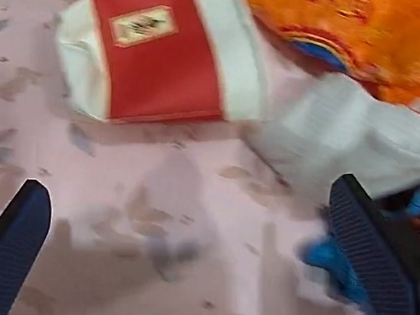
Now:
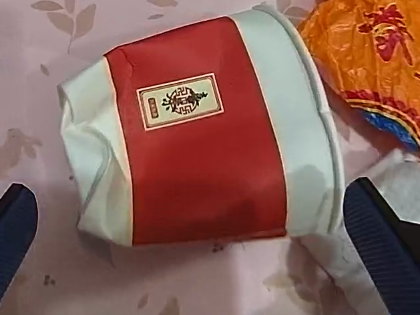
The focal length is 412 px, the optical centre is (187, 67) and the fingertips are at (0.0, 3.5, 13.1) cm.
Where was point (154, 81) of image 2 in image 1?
[124, 12]
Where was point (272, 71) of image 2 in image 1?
[211, 5]
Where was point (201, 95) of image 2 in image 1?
[159, 22]
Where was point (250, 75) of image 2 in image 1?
[194, 8]
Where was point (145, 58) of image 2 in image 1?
out of view
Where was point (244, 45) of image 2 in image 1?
out of view
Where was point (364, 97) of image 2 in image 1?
[295, 30]
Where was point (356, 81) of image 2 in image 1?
[286, 18]
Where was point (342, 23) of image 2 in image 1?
out of view
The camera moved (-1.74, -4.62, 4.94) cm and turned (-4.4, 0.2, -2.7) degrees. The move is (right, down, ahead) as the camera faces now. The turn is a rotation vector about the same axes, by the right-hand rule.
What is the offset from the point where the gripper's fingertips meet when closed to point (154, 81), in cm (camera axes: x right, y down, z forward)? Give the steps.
Match in image 1: (124, 12)
Lens distortion: small
Without the rotation = (124, 12) rotated by (4.4, -0.2, 2.7) degrees = (125, -24)
Parallax in y = -24 - 81 = -105 px
Pixels from centre = -24 - 67 = -91 px
Depth = (focal length * move down - pixels from centre * move ahead) / parallax = (412 * (-4.62) - (-91) * 4.94) / (-105) = (-1903.44 - (-449.54)) / (-105) = -1453.9 / (-105) = 13.8 cm
Right of the camera = (x - centre x) * depth / focal length = (154 - 187) * 13.8 / 412 = -1.1 cm
Down from the camera = (y - centre y) * depth / focal length = (81 - 67) * 13.8 / 412 = 0.5 cm
From the fingertips = (right, down, depth) - fingertips = (-1.1, 0.5, 13.8) - (0.0, 3.5, 13.1) = (-1.1, -3.0, 0.7) cm
Between the fingers? no
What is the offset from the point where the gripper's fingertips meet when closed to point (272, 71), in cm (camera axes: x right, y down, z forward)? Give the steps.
Match in image 1: (211, 5)
Lens distortion: small
Without the rotation = (211, 5) rotated by (4.4, -0.2, 2.7) degrees = (214, -27)
Parallax in y = -27 - 71 = -98 px
Pixels from centre = -27 - 67 = -94 px
Depth = (focal length * move down - pixels from centre * move ahead) / parallax = (412 * (-4.62) - (-94) * 4.94) / (-98) = (-1903.44 - (-464.36)) / (-98) = -1439.08 / (-98) = 14.7 cm
Right of the camera = (x - centre x) * depth / focal length = (272 - 187) * 14.7 / 412 = 3.0 cm
Down from the camera = (y - centre y) * depth / focal length = (71 - 67) * 14.7 / 412 = 0.1 cm
From the fingertips = (right, down, depth) - fingertips = (3.0, 0.1, 14.7) - (0.0, 3.5, 13.1) = (3.0, -3.4, 1.6) cm
Between the fingers? no
